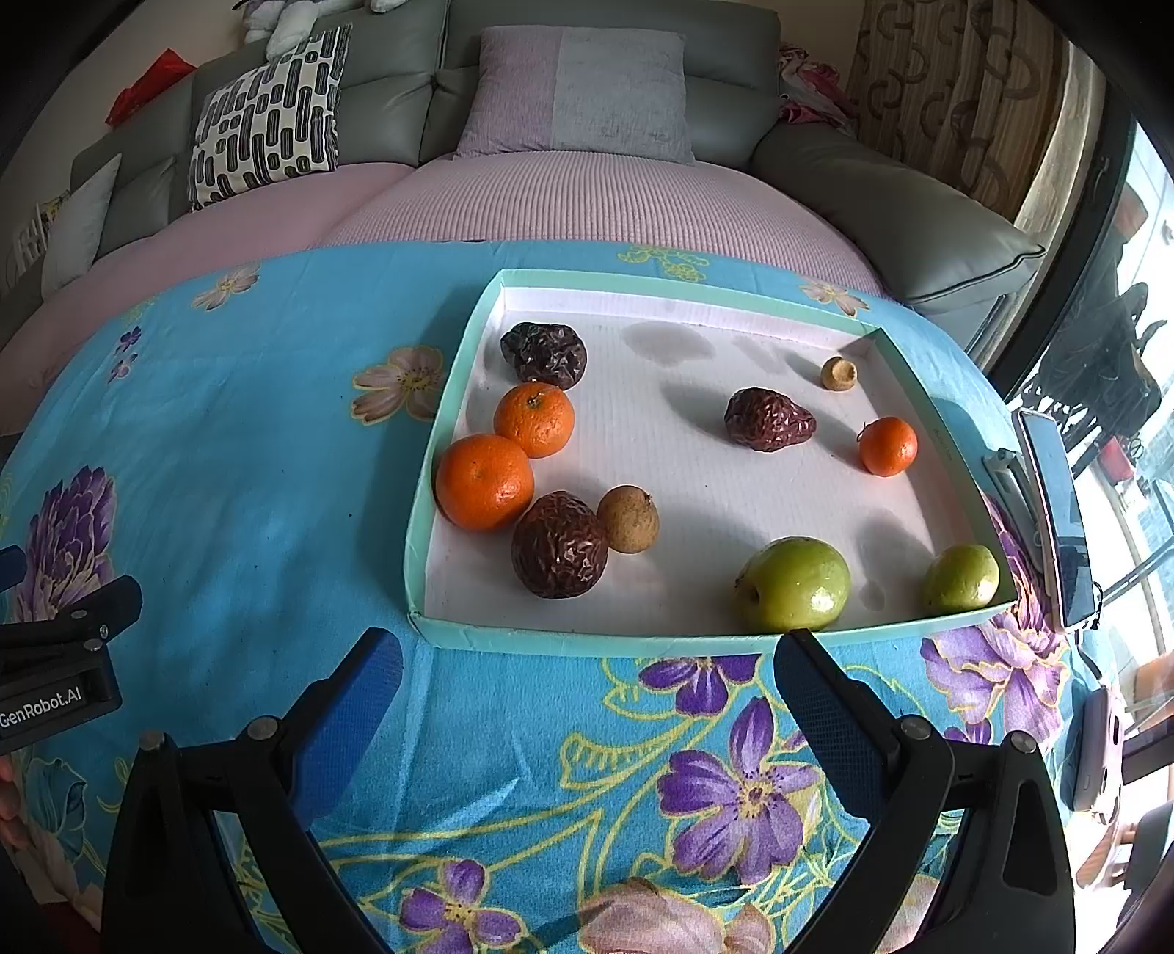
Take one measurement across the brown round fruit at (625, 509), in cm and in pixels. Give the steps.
Actual size: about 2.7 cm
Edges: (616, 487), (643, 551)
Size in pixels = sqrt((643 - 616)^2 + (551 - 487)^2) = 69 px
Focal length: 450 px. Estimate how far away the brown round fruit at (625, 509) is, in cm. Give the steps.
Depth = focal length * actual size / size in pixels = 450 * 2.7 / 69 = 17.6 cm
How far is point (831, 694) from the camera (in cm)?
7.5
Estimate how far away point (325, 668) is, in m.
0.147
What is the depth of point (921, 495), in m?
0.221
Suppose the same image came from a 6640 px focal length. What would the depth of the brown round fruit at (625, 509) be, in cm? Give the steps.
Depth = focal length * actual size / size in pixels = 6640 * 2.7 / 69 = 259.8 cm
